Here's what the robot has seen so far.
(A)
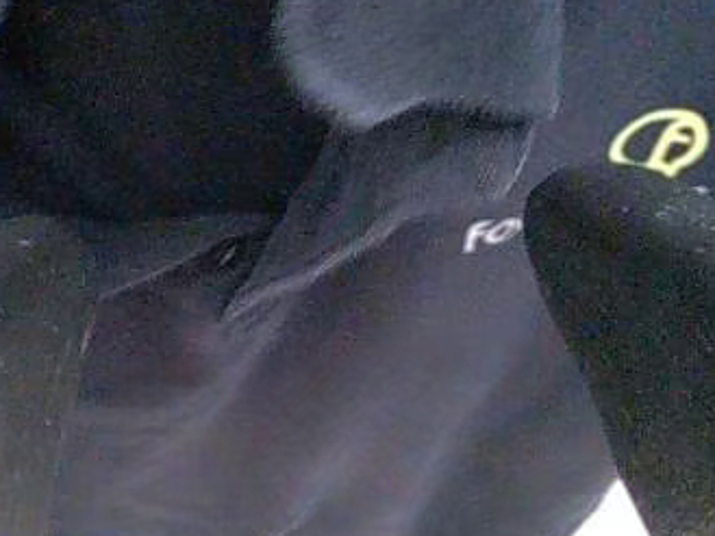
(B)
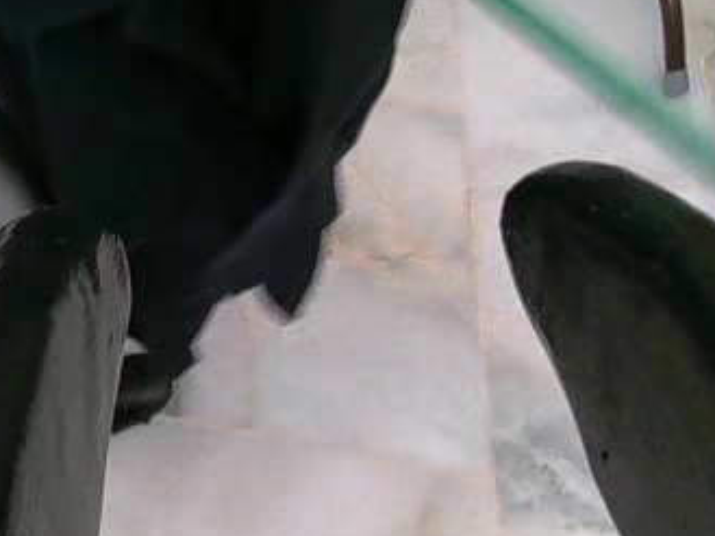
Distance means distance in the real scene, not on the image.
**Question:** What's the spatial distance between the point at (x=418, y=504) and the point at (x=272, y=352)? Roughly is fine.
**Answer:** Estimated: 178 millimetres.

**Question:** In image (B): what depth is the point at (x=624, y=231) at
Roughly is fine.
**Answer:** Its depth is about 84 millimetres.

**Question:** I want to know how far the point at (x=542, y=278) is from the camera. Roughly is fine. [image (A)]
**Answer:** 105 millimetres, roughly.

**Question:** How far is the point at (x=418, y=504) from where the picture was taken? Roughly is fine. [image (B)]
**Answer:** Somewhere near 721 millimetres.

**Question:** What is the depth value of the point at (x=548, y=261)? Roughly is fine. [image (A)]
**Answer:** Around 103 millimetres.

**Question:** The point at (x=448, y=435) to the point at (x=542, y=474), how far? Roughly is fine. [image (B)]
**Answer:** About 81 millimetres, straight-line.

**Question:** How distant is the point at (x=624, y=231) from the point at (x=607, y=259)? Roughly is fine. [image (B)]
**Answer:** That's roughly 3 millimetres.

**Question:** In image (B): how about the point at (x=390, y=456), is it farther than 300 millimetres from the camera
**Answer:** Yes

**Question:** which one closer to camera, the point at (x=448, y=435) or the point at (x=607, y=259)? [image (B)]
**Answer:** The point at (x=607, y=259), by the look of it.

